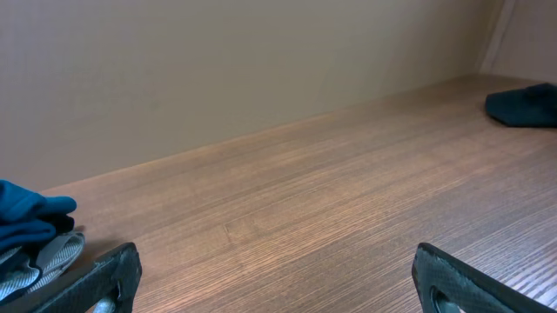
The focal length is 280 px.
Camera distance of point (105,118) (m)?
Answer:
0.524 m.
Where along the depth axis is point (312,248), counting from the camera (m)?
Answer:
I'd say 0.334 m.
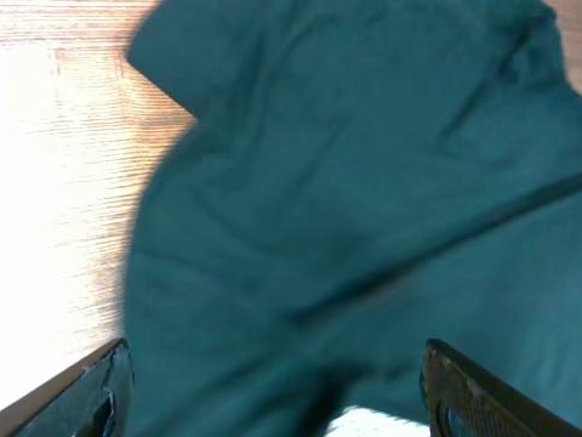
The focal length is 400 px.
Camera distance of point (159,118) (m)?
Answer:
0.255 m.
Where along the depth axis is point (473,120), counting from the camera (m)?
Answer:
I'd say 0.376 m.
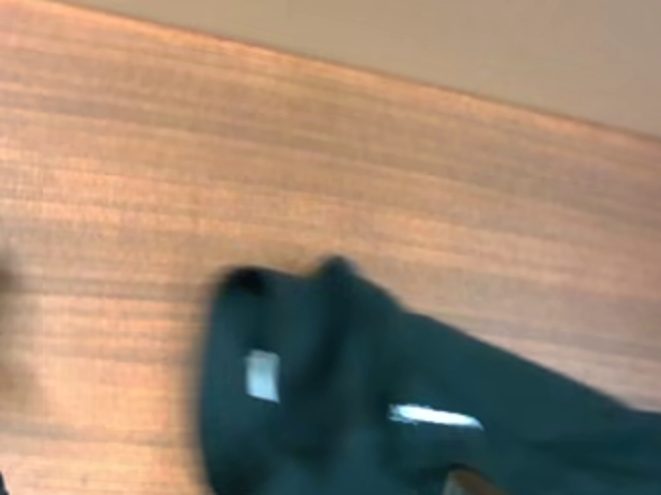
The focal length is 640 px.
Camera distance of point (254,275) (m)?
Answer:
0.433 m.
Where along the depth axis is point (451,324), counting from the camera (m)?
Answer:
I'd say 0.493 m.
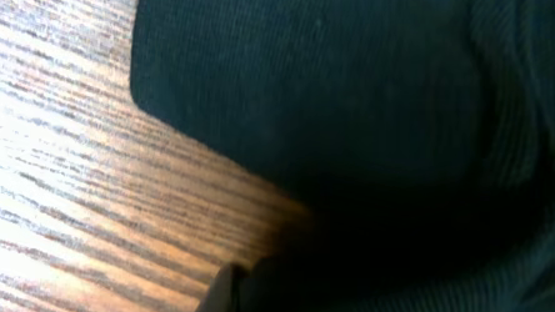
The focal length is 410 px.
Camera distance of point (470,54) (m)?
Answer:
0.085 m.
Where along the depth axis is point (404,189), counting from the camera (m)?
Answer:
I'd say 0.094 m.
